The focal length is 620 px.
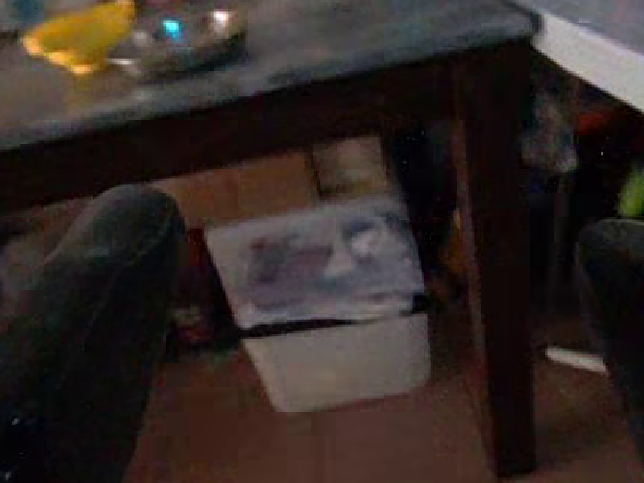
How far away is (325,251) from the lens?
42.13 inches

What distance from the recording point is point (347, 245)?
1.064 meters

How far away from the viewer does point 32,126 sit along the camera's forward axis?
0.557m

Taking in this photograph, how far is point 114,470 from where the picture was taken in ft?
0.252

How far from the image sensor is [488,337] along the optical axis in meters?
0.790

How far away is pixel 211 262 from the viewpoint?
4.008ft

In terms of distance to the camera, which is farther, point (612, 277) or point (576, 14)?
point (576, 14)

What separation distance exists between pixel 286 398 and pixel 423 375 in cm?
24.3

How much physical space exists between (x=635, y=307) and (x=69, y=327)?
0.071 meters

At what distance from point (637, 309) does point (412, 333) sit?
944mm

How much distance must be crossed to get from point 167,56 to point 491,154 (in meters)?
0.334

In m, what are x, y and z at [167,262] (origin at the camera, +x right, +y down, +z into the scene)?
(-0.022, 0.003, 0.091)

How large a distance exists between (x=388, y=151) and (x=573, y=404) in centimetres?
54.0

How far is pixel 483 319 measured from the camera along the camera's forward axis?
2.532 ft

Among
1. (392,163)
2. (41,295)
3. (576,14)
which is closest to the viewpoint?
(41,295)

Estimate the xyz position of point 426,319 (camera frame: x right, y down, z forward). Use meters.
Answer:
(0.168, 0.125, 1.007)

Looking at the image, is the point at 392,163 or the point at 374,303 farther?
the point at 392,163

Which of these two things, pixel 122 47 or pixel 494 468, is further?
pixel 494 468

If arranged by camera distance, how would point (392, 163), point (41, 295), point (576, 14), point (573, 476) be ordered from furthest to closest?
point (392, 163) > point (573, 476) > point (576, 14) > point (41, 295)

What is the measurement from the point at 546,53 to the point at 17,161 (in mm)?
503

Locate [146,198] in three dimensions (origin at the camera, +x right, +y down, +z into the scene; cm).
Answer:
(-2.6, -0.7, 9.3)

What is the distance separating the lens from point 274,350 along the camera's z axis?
3.365 ft

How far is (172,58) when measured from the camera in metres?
0.561
